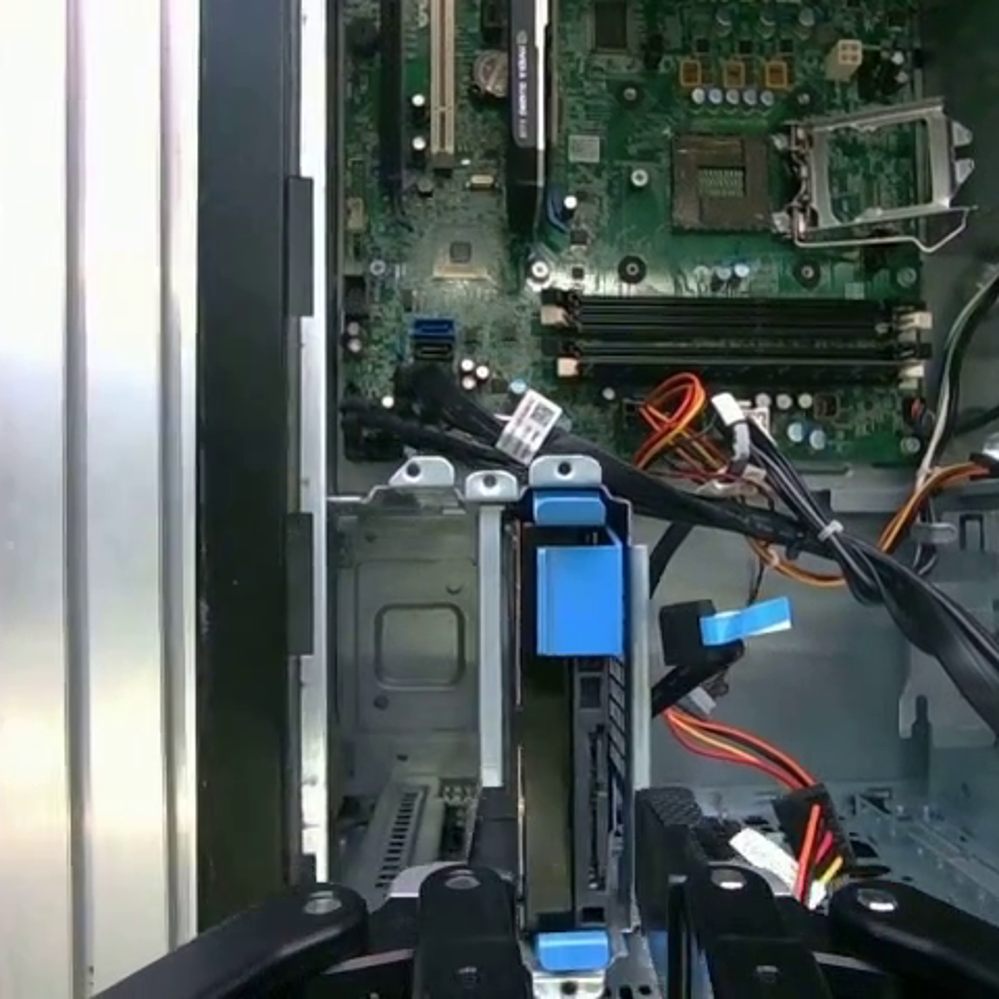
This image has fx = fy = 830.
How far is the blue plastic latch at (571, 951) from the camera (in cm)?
20.2
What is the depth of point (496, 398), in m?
0.34
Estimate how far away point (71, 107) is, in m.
0.35
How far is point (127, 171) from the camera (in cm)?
35.3
